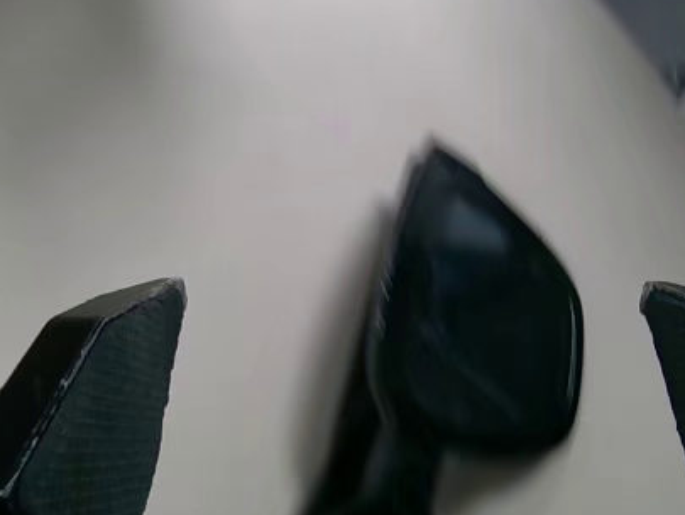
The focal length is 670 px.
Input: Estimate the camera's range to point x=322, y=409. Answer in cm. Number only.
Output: 13.2
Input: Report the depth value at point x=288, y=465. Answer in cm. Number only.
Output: 12.6
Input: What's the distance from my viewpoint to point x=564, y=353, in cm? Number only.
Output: 14.2
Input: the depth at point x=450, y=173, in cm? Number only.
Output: 15.9
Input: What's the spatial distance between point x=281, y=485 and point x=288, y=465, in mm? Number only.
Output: 4
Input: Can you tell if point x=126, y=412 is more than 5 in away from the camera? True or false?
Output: False.
